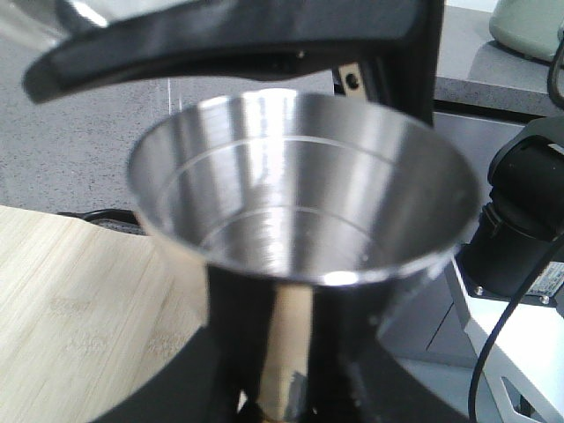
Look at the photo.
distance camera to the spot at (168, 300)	258 millimetres.
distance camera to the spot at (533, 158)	402 millimetres.
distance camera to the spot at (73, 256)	276 millimetres.
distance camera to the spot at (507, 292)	458 millimetres.
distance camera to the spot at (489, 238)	447 millimetres.
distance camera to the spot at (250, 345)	66 millimetres.
